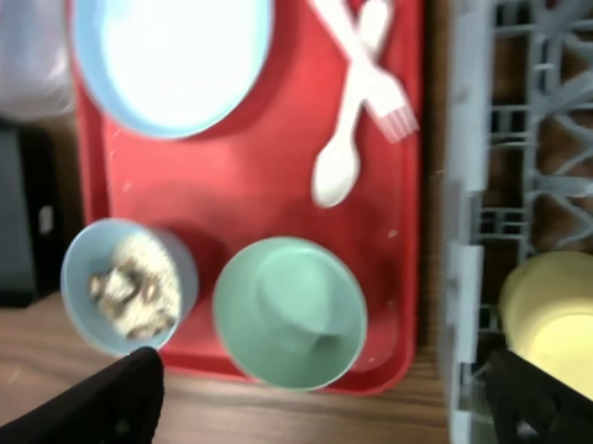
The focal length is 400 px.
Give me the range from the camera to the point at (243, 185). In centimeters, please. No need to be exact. 35 cm
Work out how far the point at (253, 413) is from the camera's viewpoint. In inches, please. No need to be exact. 15 in
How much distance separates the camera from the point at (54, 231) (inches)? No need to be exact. 16 in
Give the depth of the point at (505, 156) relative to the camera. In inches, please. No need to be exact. 11 in
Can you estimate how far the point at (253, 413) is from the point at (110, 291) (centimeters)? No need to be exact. 17 cm
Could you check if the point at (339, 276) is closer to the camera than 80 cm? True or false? True
